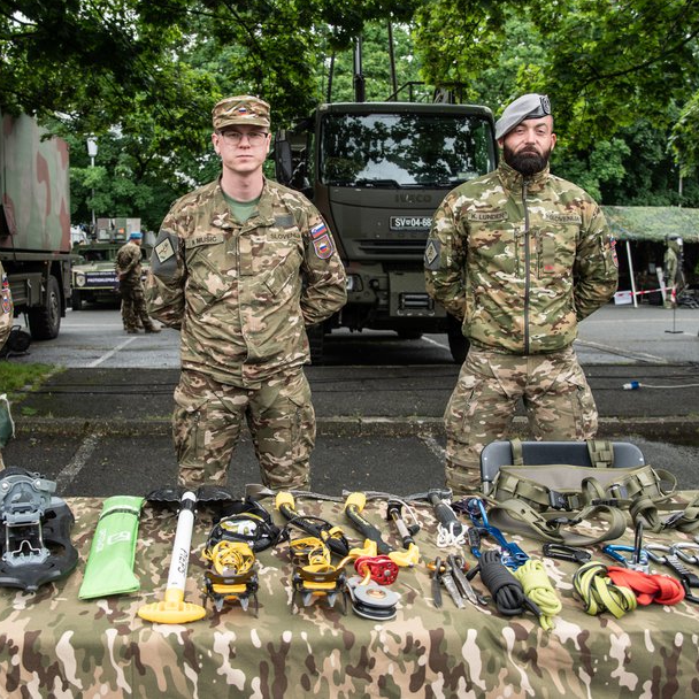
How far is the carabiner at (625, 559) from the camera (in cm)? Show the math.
Edge pixels: (601, 549), (648, 561)
Physical size ≈ 10.9 cm
Size in pixels = √((648 - 601)² + (561 - 549)²) = 49 px
Focal length ≈ 800 px
Depth = focal length · physical size / size in pixels = 800 · 10.9 / 49 = 178.0 cm
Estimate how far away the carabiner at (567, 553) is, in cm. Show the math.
Edge pixels: (542, 547), (591, 559)
Physical size ≈ 11.6 cm
Size in pixels = √((591 - 542)² + (559 - 547)²) = 50 px
Depth = focal length · physical size / size in pixels = 800 · 11.6 / 50 = 185.6 cm
